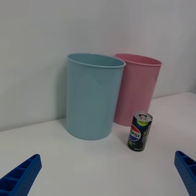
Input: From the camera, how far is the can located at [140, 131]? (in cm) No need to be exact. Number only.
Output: 47
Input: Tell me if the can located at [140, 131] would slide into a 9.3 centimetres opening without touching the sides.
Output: Yes
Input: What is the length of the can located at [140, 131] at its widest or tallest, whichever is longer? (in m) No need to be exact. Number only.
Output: 0.11
